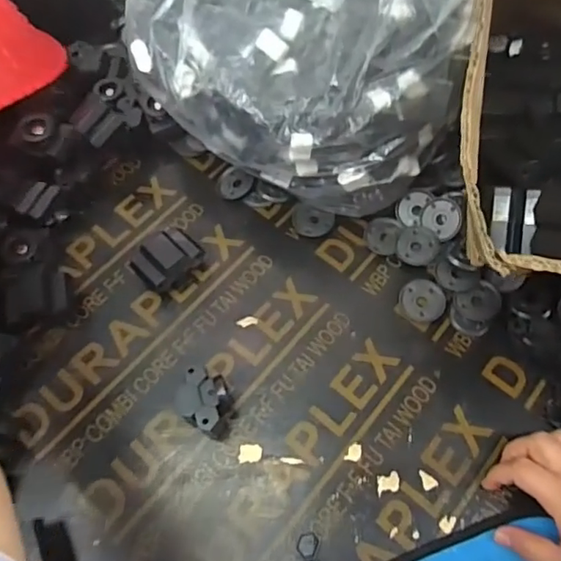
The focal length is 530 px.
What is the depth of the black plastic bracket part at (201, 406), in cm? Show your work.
Endpoints: (176, 389), (234, 414)
Real size ≈ 5.2 cm
Size in the image = √((234 − 176)² + (414 − 389)²) = 63 px
Depth = focal length × real size ÷ size in the image = 530 × 5.2 ÷ 63 = 43.7 cm
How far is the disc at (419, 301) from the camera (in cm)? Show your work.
Endpoints: (398, 300), (447, 300)
Real size ≈ 4.6 cm
Size in the image = 447 − 398 = 49 px
Depth = focal length × real size ÷ size in the image = 530 × 4.6 ÷ 49 = 49.8 cm
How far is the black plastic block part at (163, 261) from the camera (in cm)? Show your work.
Endpoints: (143, 282), (190, 236)
Real size ≈ 6.2 cm
Size in the image = √((190 − 143)² + (282 − 236)²) = 66 px
Depth = focal length × real size ÷ size in the image = 530 × 6.2 ÷ 66 = 49.8 cm
